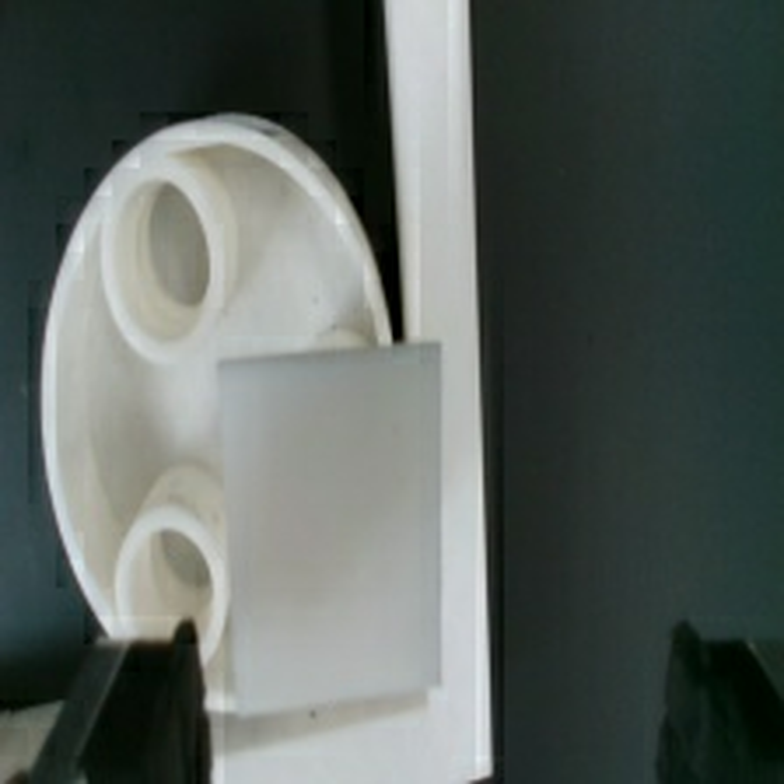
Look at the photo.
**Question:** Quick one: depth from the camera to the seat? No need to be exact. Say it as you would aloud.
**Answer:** sixteen centimetres

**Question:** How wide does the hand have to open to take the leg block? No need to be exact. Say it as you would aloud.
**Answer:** three centimetres

